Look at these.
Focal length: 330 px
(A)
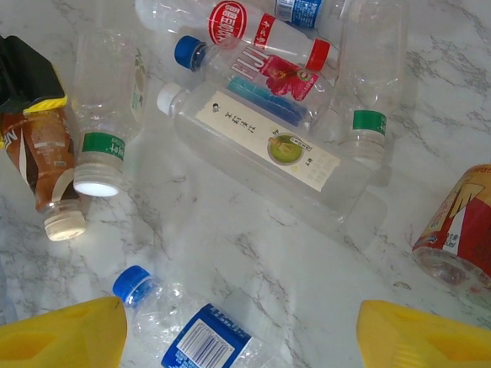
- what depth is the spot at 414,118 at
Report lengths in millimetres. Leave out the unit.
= 341
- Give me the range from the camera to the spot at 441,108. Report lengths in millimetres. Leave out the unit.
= 344
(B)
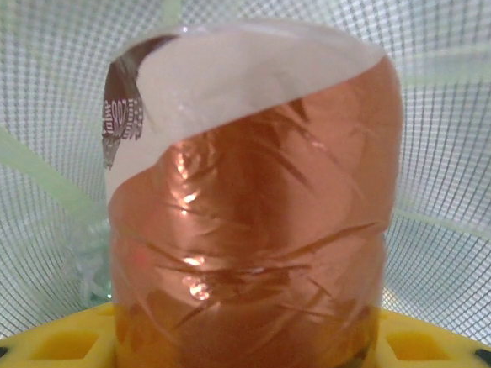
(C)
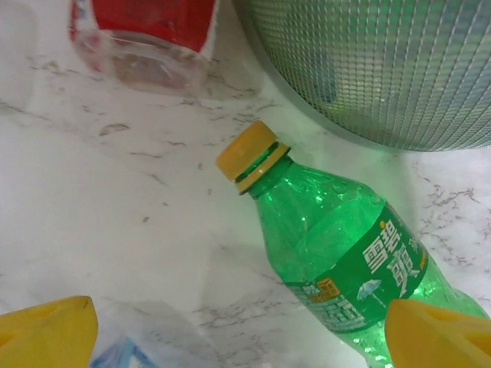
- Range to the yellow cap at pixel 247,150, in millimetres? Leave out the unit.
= 146
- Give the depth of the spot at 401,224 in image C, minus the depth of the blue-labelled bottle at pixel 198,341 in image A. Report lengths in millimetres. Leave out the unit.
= -83
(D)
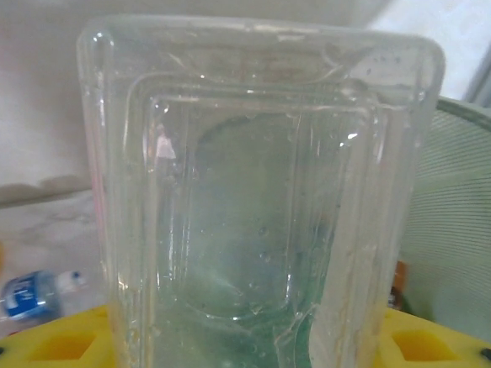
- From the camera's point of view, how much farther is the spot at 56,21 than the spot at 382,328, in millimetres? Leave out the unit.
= 288
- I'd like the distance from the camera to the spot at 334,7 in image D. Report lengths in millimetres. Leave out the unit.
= 383
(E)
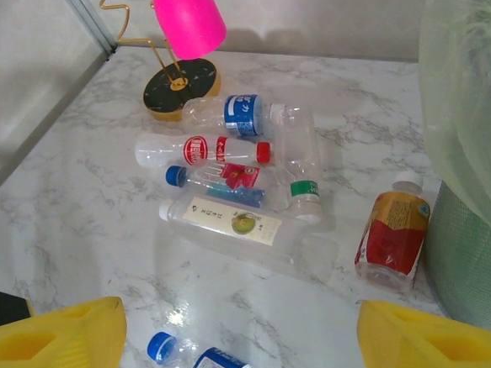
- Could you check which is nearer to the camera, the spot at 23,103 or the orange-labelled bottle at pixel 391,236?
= orange-labelled bottle at pixel 391,236
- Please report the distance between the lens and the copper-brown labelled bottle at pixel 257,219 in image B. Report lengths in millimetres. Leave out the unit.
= 62
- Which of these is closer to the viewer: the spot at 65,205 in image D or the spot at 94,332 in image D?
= spot at 94,332 in image D
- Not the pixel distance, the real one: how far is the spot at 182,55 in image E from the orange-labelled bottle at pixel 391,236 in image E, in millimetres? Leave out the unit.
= 350
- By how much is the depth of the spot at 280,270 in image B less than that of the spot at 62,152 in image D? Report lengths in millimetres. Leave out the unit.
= 469
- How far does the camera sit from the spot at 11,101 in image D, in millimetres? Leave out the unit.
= 441
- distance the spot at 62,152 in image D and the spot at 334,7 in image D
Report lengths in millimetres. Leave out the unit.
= 453
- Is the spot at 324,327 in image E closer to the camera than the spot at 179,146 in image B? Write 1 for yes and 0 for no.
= 0
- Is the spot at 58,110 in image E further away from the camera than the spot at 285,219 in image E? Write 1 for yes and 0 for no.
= 1
